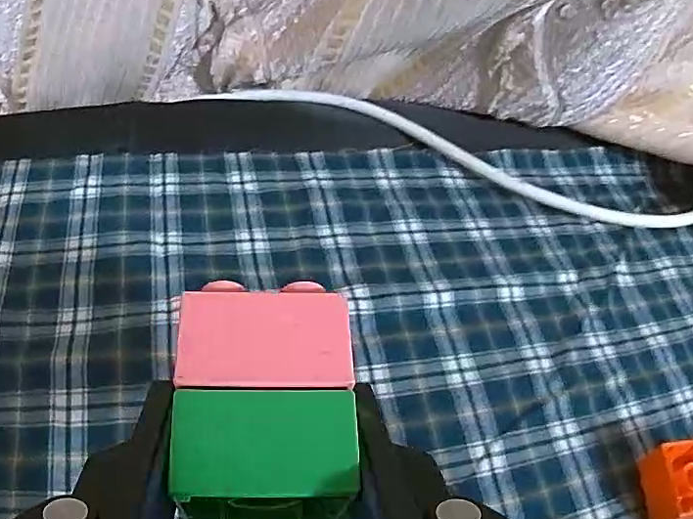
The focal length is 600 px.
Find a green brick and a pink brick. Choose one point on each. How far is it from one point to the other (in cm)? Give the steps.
Green brick: pixel (247, 454), depth ≈ 9.5 cm
Pink brick: pixel (236, 339), depth ≈ 10.7 cm
Offset across the image ≈ 1.8 cm
Depth offset = 10.7 − 9.5 = 1.2 cm
Straight-line distance = √(offset across the image² + depth offset²) = √(1.8² + 1.2²) = 2.2 cm
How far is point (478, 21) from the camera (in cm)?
27.0
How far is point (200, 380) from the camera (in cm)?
10.3
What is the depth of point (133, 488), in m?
0.085
